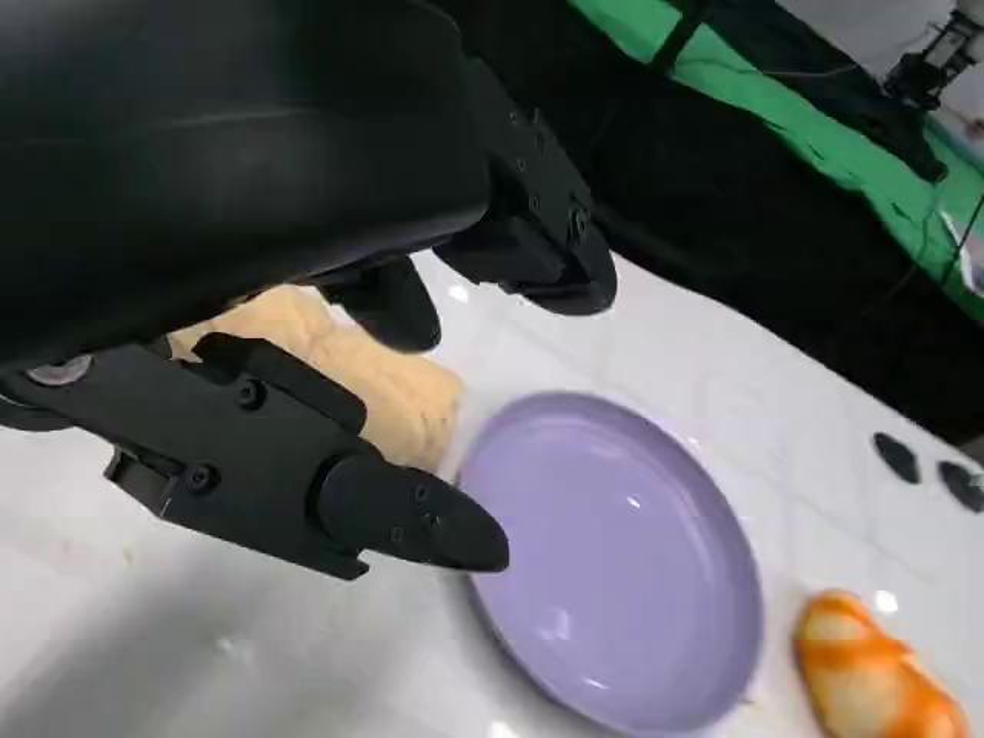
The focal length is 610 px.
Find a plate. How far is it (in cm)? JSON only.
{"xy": [615, 577], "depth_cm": 35.0}
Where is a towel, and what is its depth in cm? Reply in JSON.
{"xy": [371, 374], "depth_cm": 29.7}
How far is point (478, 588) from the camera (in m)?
0.29
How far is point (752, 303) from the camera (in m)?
0.89
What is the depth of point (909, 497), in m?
0.56
